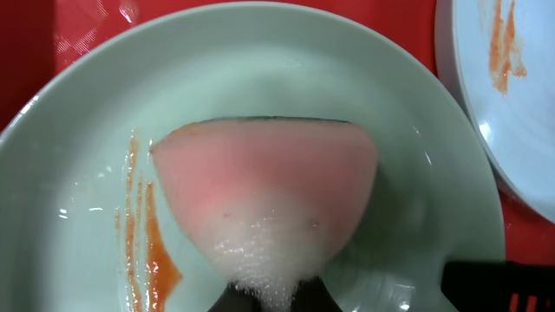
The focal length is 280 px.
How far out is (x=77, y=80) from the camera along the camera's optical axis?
0.09 meters

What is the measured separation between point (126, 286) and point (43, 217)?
37mm

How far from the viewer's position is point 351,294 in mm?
119

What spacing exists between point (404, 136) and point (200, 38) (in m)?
0.09

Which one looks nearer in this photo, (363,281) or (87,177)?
(87,177)

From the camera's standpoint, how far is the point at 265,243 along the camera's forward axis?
72 millimetres

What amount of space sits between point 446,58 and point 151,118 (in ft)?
0.42

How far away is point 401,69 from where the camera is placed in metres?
0.11

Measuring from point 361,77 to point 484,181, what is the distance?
0.07 metres

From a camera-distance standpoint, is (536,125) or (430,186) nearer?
(430,186)

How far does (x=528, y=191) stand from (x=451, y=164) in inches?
2.46

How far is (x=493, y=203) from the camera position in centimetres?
11.5

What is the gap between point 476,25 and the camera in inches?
5.27

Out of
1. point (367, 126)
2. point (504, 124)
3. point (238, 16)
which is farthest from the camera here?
point (504, 124)

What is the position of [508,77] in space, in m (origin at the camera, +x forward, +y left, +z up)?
(0.138, -0.114, 0.040)

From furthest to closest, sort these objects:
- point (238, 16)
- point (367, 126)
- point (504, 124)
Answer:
point (504, 124)
point (367, 126)
point (238, 16)

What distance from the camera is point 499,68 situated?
0.14 metres

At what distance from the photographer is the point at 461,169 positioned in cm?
11.7

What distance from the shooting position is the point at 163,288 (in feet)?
0.35

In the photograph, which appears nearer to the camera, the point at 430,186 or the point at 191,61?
the point at 191,61

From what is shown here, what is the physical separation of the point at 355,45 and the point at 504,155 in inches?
3.99

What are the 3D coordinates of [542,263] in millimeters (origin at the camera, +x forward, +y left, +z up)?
(147, -139, -56)

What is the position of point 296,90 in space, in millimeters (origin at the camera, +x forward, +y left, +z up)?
(108, -7, 26)
